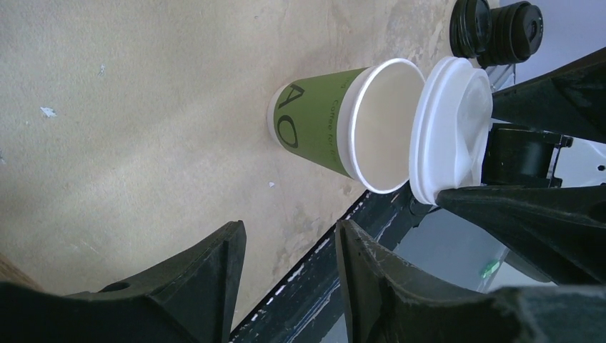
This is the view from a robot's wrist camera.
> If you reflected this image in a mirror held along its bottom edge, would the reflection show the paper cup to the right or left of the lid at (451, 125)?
left
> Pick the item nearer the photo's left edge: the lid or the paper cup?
the paper cup
